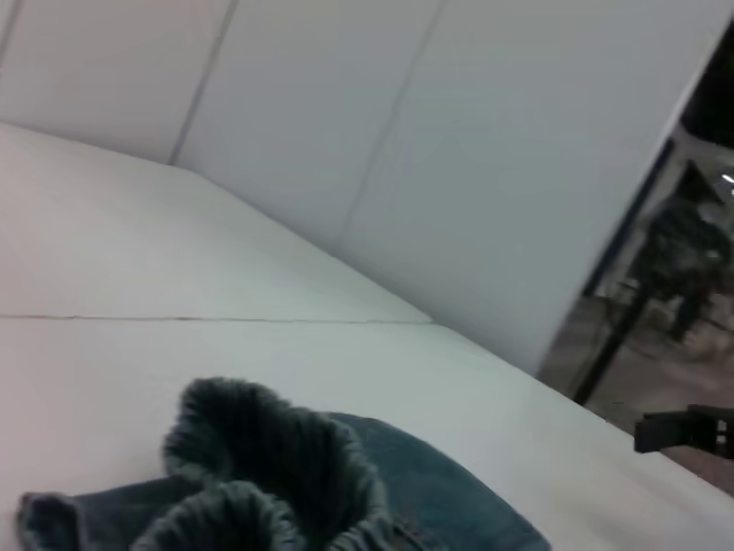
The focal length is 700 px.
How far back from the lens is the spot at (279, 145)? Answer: 47.9 in
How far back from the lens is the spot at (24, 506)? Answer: 11.6 in
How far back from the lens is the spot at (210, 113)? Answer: 50.4 in
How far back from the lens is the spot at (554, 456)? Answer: 26.4 in
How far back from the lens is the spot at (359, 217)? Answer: 44.4 in
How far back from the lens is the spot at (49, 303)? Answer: 20.6 in
